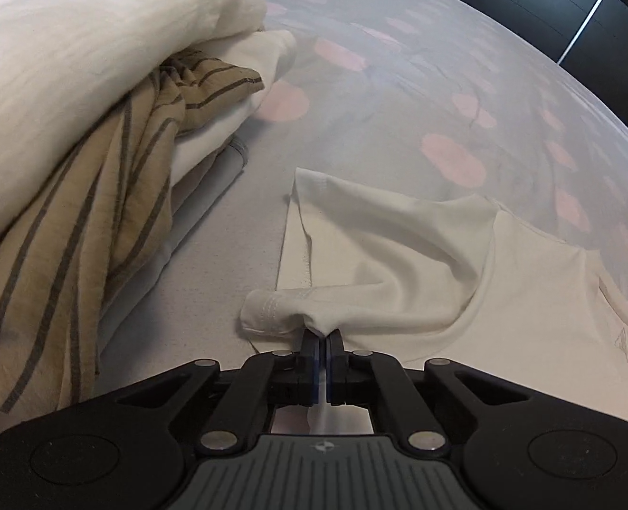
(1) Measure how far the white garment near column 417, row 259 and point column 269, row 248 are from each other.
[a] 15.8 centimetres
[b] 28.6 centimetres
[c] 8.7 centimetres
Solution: [c]
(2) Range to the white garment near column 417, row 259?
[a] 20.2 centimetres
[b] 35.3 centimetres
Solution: [a]
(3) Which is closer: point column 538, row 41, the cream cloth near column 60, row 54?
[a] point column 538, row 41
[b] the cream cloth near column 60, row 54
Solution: [b]
